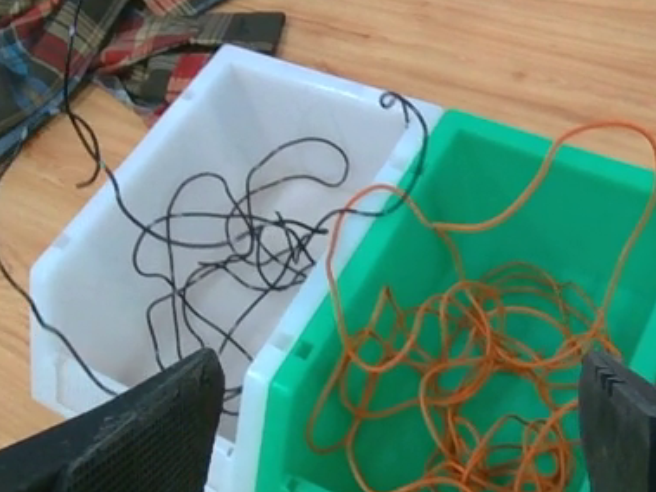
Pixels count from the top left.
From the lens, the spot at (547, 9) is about 45.1 centimeters away.
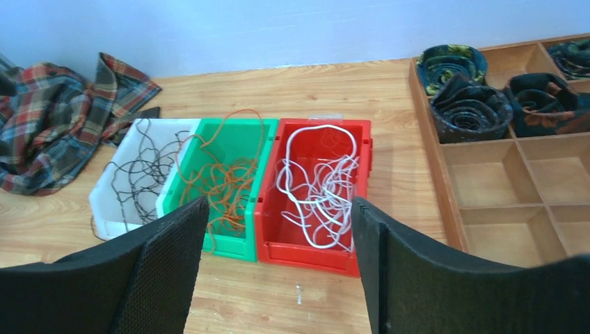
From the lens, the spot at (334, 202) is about 38.0 centimeters away.
